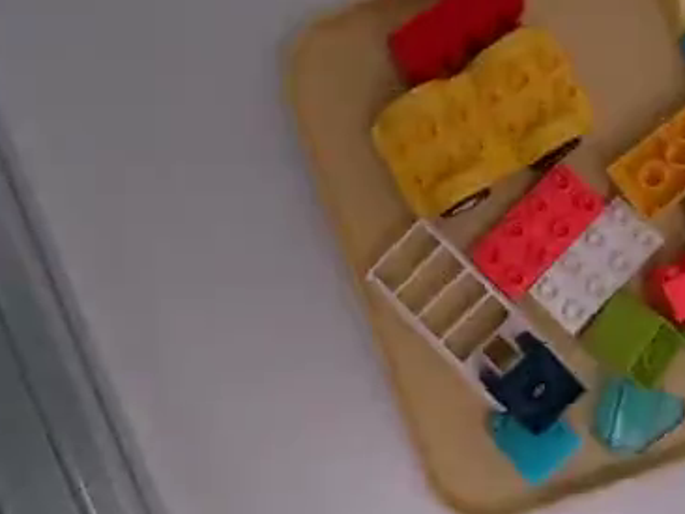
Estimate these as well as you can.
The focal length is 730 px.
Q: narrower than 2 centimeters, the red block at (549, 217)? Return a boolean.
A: False
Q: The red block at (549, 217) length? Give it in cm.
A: 6.4 centimeters.
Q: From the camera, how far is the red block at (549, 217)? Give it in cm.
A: 35.2 centimeters.
